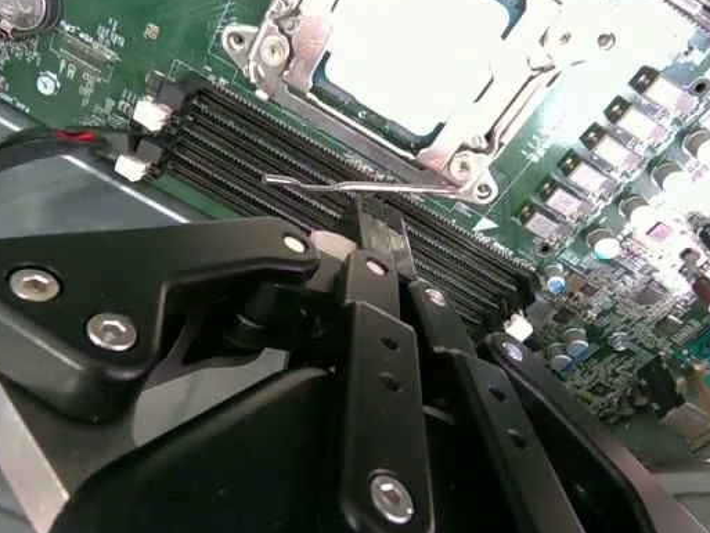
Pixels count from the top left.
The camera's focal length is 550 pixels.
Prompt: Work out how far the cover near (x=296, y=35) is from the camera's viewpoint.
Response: Roughly 16.1 centimeters.

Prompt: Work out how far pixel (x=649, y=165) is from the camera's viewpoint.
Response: Roughly 17.9 centimeters.

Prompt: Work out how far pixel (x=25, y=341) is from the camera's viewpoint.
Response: Roughly 6.5 centimeters.

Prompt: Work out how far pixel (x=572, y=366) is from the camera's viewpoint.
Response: Roughly 22.3 centimeters.

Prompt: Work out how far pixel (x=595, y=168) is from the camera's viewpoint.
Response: Roughly 17.6 centimeters.

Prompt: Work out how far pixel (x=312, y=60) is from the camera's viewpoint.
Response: Roughly 16.3 centimeters.

